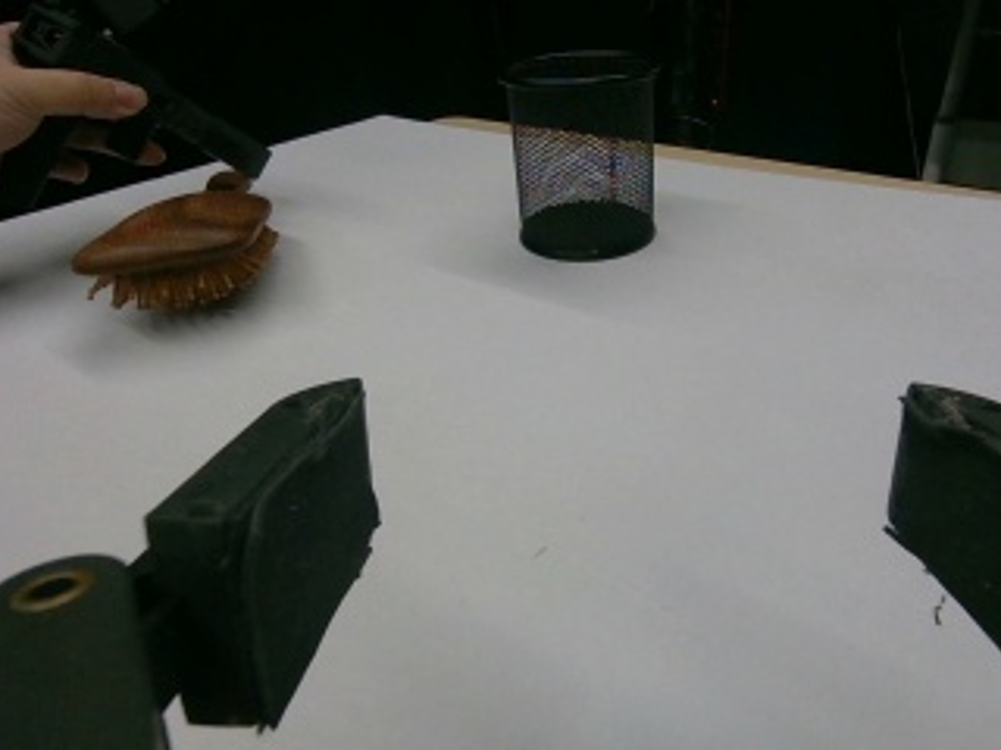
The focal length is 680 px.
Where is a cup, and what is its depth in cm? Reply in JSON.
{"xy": [580, 92], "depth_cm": 33.6}
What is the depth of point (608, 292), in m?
0.356
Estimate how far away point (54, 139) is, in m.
0.386
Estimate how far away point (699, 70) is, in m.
1.946
